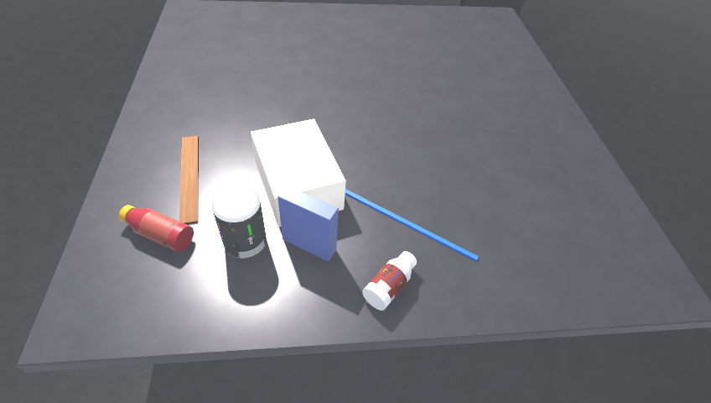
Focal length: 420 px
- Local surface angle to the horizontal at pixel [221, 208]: 1 deg
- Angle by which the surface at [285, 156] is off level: 0 deg
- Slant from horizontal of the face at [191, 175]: 0 deg
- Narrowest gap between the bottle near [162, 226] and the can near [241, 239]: 50 mm
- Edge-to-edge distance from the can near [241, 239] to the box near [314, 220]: 28 mm
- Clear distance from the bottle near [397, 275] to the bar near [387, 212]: 75 mm
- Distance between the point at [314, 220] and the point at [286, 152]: 179 mm
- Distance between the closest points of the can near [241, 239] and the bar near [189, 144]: 60 mm
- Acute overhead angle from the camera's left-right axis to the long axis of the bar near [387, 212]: 31 deg
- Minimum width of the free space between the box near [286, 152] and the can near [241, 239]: 26 mm
